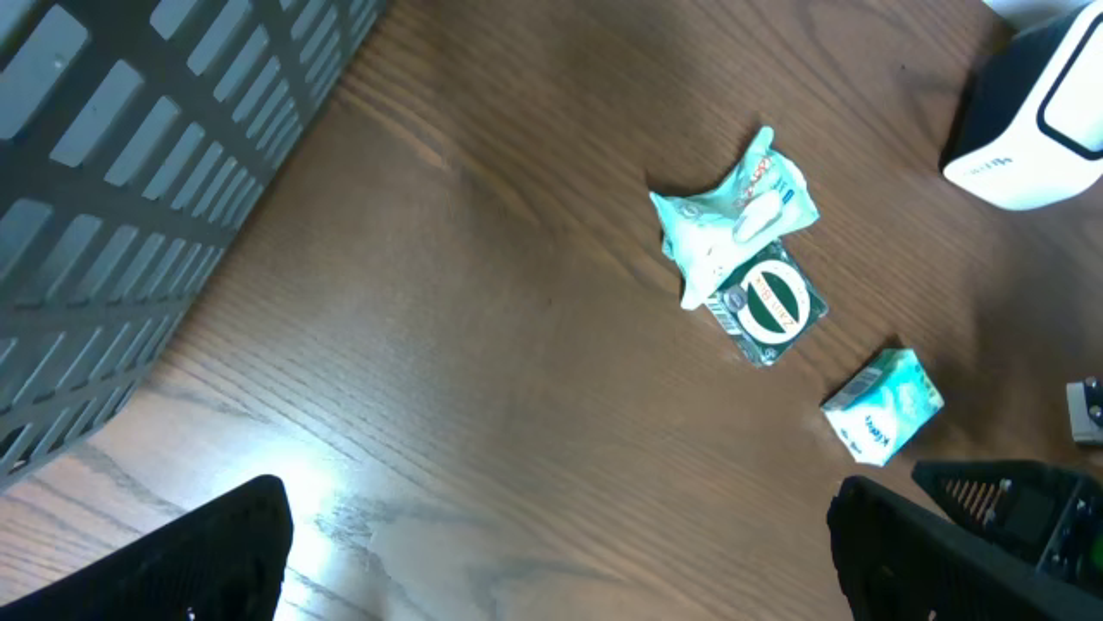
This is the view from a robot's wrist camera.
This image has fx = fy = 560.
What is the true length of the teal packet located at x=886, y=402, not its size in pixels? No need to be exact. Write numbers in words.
Eight centimetres
